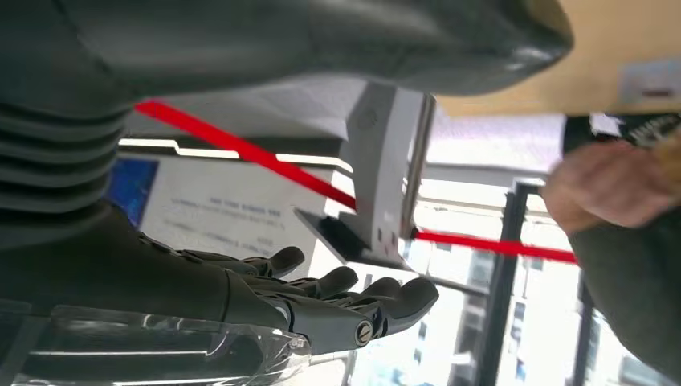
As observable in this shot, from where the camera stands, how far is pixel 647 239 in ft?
1.91

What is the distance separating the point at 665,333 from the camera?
561mm

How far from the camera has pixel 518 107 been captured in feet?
1.52

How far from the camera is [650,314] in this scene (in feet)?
1.87

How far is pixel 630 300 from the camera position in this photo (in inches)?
22.98

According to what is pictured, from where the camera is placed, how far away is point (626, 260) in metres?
0.58

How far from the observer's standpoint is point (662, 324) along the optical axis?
1.843ft

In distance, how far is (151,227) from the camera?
4.27m

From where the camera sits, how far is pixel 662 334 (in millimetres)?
563
